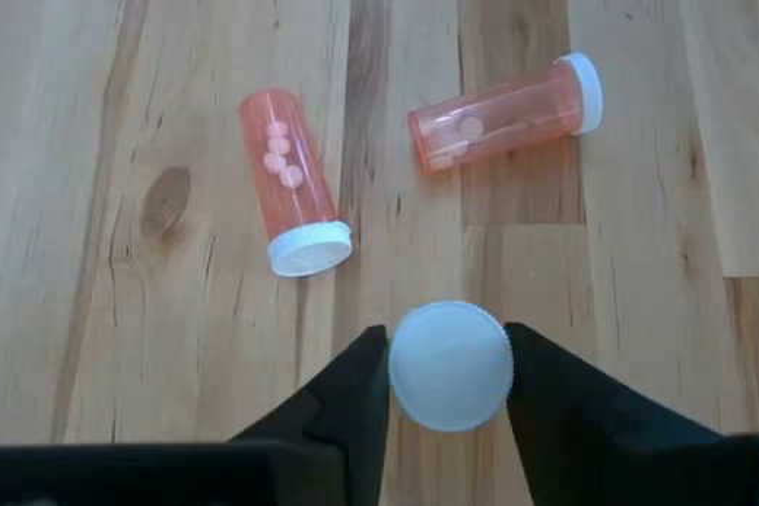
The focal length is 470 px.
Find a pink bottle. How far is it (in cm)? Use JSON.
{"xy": [310, 238], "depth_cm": 14.4}
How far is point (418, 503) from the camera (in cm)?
14.4
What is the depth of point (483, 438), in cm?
14.8
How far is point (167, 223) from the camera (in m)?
0.172
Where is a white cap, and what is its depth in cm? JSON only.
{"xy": [448, 347], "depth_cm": 9.7}
